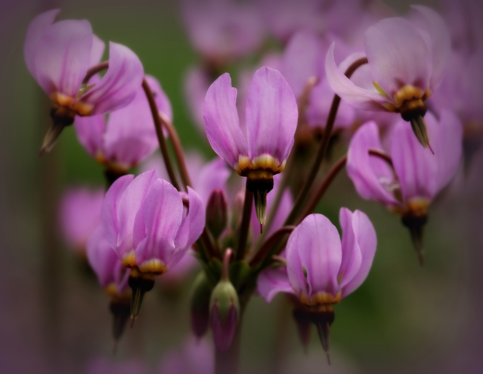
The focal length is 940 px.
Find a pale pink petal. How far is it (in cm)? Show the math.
Pixel: (270, 115)
Opposite edges: (267, 67), (272, 156)
Apparent span = √((272 - 267)² + (156 - 67)²) = 89 px
Actual span ≈ 1.2 cm
Distance from the camera = focal length × actual span / apparent span = 940 × 1.2 / 89 = 12.7 cm
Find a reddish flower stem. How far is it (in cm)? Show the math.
Pixel: (321, 147)
Opposite edges: (289, 224), (359, 59)
Apparent span = √((359 - 289)² + (224 - 59)²) = 179 px
Actual span ≈ 2.7 cm
Distance from the camera = focal length × actual span / apparent span = 940 × 2.7 / 179 = 14.2 cm
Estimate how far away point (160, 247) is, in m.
0.132
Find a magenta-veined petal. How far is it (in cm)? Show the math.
Pixel: (224, 121)
Opposite edges: (218, 77), (232, 167)
Apparent span = √((232 - 218)² + (167 - 77)²) = 91 px
Actual span ≈ 1.3 cm
Distance from the camera = focal length × actual span / apparent span = 940 × 1.3 / 91 = 13.4 cm
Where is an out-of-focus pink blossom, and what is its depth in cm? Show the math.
Pixel: (124, 130)
Opposite edges: (91, 154), (168, 99)
Apparent span = √((168 - 91)² + (154 - 99)²) = 95 px
Actual span ≈ 1.6 cm
Distance from the camera = focal length × actual span / apparent span = 940 × 1.6 / 95 = 15.8 cm
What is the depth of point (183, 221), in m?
0.134
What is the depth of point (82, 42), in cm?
13.6
